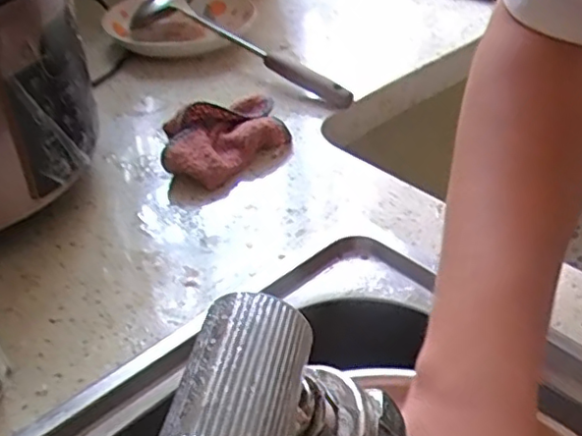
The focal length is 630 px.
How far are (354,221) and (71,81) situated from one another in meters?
0.257

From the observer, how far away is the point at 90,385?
386 mm

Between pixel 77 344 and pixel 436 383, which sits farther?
pixel 77 344

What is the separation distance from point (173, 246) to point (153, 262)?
0.076ft

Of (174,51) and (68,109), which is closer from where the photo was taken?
(68,109)

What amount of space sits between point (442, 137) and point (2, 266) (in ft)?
1.762

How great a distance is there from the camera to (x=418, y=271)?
0.472 meters

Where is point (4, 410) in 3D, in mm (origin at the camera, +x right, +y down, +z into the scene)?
(-174, 118, 375)

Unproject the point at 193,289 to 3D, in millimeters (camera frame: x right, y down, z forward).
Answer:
(-72, 52, 455)

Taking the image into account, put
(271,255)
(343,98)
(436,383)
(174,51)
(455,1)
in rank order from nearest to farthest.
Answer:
(436,383), (271,255), (343,98), (174,51), (455,1)

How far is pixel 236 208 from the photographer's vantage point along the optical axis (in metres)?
0.534

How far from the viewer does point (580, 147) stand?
36.1 cm

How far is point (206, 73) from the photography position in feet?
2.450

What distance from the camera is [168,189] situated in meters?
0.564

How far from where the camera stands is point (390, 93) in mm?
713

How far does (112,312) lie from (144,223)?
0.099 meters

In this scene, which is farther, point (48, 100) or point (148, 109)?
point (148, 109)

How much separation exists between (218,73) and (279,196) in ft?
0.875

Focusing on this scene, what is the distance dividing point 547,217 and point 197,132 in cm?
33.7

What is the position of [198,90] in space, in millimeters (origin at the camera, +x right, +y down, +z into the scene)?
(-106, -145, 709)

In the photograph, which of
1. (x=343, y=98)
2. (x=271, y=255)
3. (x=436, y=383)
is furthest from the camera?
(x=343, y=98)

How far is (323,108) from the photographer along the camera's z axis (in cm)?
66.1

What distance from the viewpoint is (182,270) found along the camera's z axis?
0.472m
